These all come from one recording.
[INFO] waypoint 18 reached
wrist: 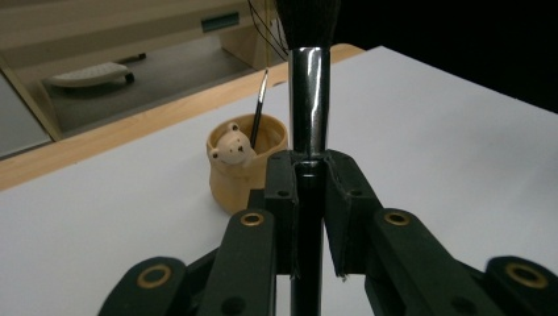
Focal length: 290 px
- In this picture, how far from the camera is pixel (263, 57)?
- About 173.2 cm.
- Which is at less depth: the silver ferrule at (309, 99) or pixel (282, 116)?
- The silver ferrule at (309, 99).
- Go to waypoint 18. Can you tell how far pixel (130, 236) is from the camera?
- About 28.1 cm.
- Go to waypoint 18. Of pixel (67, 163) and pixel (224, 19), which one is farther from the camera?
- Pixel (224, 19).
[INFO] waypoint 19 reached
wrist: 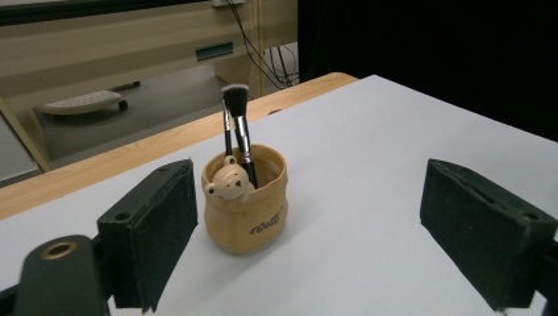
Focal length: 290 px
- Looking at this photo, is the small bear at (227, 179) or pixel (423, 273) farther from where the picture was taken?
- Pixel (423, 273).
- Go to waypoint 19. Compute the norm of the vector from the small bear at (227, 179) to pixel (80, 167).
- About 31.4 cm.
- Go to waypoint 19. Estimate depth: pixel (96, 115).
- About 171.9 cm.
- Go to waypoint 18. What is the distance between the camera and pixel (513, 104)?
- About 44.4 cm.
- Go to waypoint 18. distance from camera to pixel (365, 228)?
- About 7.2 cm.
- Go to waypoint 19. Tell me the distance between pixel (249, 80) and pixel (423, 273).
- About 170.7 cm.
